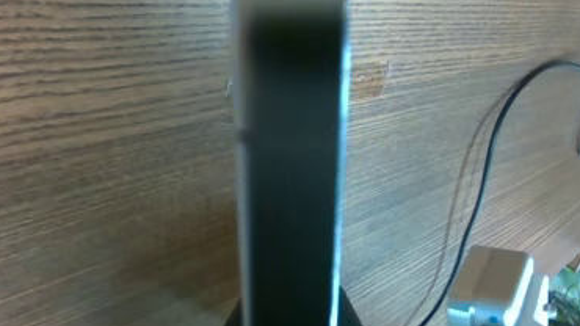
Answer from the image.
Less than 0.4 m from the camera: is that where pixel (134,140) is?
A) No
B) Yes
B
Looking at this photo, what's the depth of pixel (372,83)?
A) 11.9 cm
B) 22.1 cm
B
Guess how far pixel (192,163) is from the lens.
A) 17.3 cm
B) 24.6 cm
A
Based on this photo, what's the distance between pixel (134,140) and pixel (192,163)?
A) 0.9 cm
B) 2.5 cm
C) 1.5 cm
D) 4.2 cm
B
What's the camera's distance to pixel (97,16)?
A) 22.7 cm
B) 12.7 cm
B
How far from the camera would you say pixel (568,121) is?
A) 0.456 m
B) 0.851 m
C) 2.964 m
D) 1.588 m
A
